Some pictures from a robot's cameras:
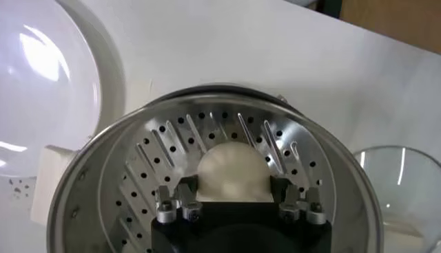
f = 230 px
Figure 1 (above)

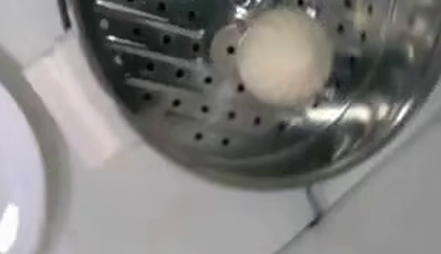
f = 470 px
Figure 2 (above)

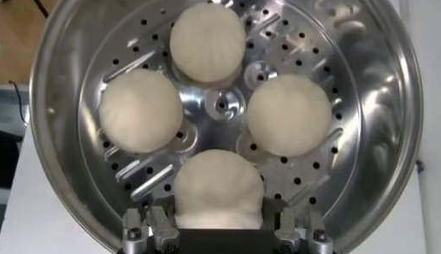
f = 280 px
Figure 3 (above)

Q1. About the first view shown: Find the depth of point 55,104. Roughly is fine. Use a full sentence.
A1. From where the picture was taken, point 55,104 is about 38 centimeters away.

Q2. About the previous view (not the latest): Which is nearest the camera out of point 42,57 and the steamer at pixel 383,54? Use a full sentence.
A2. Measured from the camera, the closer of point 42,57 and the steamer at pixel 383,54 is point 42,57.

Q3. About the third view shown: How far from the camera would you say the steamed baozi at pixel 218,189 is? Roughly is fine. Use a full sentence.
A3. From the lens, the steamed baozi at pixel 218,189 is about 23 centimeters away.

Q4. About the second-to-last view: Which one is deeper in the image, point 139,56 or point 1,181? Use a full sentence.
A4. Between point 1,181 and point 139,56, the one lying at greater depth is point 1,181.

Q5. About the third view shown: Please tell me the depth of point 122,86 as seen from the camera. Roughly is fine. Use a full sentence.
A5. The depth of point 122,86 is 24 centimeters.

